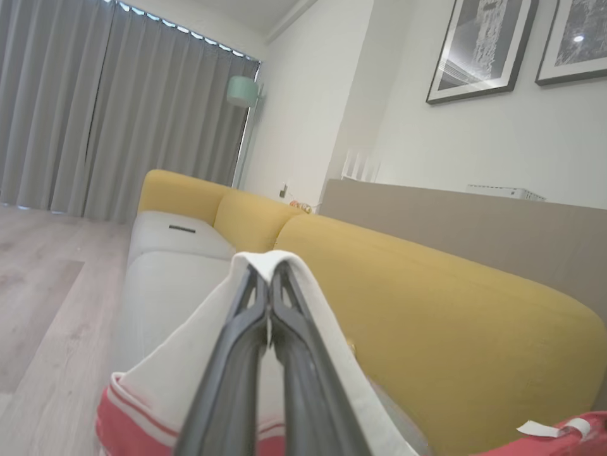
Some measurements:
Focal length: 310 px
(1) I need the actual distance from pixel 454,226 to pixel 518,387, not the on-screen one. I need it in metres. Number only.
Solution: 0.62
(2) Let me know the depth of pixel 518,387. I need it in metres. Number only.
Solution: 0.57
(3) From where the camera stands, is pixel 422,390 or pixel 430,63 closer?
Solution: pixel 422,390
